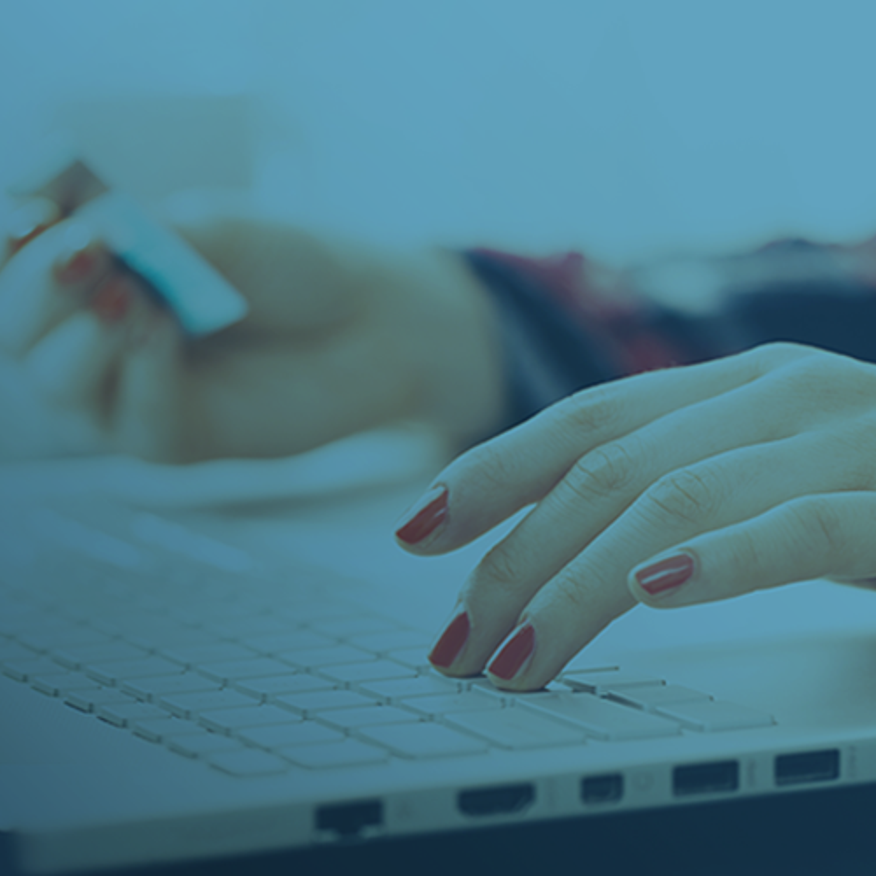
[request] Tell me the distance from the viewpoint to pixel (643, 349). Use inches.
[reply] 28.1 inches from the camera.
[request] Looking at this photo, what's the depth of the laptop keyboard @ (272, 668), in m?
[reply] Estimated at 0.391 metres.
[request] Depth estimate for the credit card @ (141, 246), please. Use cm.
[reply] It's roughly 60.2 centimetres from the lens.
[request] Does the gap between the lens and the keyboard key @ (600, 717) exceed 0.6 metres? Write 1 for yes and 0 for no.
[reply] 0
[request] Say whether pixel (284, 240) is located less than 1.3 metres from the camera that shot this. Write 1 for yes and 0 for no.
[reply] 1
